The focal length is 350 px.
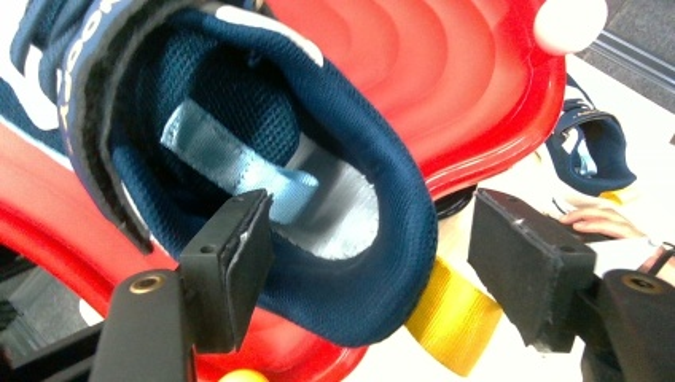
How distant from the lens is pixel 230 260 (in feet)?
0.227

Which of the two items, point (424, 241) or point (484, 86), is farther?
point (484, 86)

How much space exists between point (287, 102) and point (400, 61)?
0.097 metres

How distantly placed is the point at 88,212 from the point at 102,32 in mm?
123

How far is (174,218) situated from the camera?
7.4 cm

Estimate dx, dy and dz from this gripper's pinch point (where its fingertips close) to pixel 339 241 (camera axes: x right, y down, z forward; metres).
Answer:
(-0.009, 0.015, 0.044)

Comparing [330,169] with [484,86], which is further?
[484,86]

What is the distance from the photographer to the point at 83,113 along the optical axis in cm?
7.5

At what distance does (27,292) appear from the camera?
4.086 feet

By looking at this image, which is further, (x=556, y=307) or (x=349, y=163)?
(x=349, y=163)

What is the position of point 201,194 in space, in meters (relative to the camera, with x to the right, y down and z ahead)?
(-0.050, 0.001, 0.125)

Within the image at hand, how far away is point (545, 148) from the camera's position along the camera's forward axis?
45.0 cm

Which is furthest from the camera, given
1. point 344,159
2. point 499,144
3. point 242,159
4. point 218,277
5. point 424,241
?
point 499,144

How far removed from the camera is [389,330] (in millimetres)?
85

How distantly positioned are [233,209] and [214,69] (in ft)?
0.173

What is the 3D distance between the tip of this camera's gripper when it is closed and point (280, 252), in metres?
0.042

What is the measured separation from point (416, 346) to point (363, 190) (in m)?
0.385

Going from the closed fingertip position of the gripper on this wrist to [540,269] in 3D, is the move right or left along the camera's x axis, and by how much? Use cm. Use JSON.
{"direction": "right", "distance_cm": 3.3}

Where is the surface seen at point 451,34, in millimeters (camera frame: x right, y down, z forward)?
(62, -86, 188)

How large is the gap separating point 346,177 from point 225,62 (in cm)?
7.0

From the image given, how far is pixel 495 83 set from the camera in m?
0.198

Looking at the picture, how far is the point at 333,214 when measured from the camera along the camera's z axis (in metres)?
0.158

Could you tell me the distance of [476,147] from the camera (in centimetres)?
19.3

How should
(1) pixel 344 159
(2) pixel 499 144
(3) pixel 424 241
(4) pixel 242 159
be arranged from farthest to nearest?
(2) pixel 499 144
(1) pixel 344 159
(4) pixel 242 159
(3) pixel 424 241

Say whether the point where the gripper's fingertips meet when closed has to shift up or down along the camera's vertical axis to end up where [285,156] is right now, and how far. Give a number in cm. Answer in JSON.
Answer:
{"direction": "up", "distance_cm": 2.0}

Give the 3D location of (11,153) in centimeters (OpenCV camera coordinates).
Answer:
(-14.8, -1.7, 15.5)

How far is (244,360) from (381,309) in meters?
0.131
